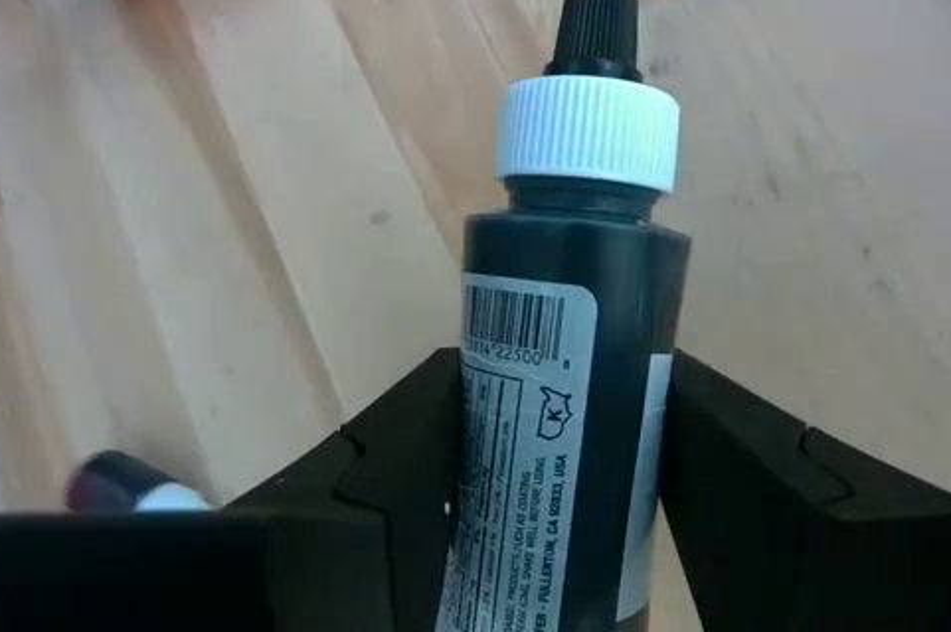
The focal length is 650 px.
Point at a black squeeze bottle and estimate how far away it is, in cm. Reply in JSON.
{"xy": [576, 267], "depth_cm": 8.2}
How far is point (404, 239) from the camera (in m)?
0.16
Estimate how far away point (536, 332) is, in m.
0.08
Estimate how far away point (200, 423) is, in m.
0.18
